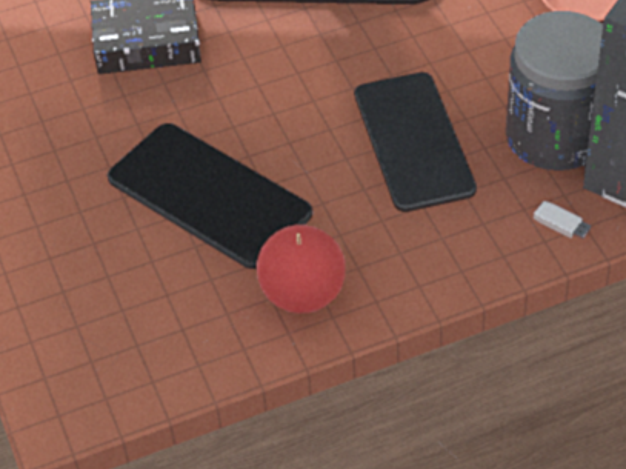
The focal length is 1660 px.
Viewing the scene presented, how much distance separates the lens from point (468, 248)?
1.281 meters

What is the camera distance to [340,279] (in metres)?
1.224

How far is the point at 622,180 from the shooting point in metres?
1.280

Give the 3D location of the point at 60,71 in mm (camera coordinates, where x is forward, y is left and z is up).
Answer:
(1424, 214, 138)

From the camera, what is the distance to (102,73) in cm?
141.7

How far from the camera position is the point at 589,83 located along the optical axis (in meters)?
1.253

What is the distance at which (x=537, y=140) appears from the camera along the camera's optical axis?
130.0cm

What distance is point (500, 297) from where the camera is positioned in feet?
4.100

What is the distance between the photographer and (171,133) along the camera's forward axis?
1361 mm

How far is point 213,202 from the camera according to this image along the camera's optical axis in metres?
1.312
